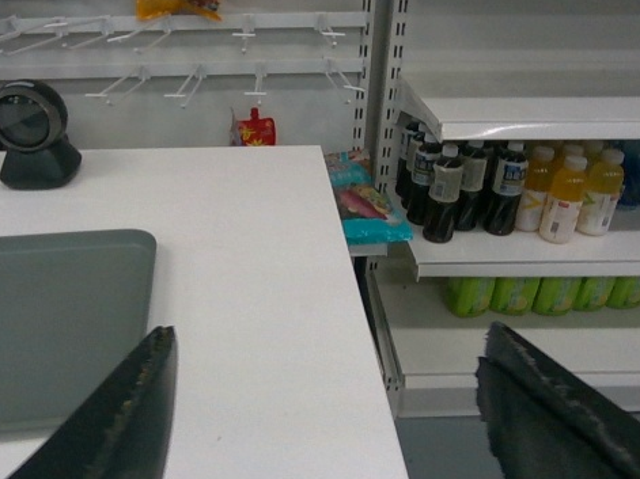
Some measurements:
Quick one: depth of the bottle at x=603, y=187? Measure in centimetres. Answer in JSON.
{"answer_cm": 108.8}

Sanity check: how long is the bottle at x=603, y=187 really? Measure in centimetres. Answer in JSON.
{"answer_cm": 18.2}

Any idea how wide the bottle at x=603, y=187 is? Measure in centimetres. Answer in JSON.
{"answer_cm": 6.9}

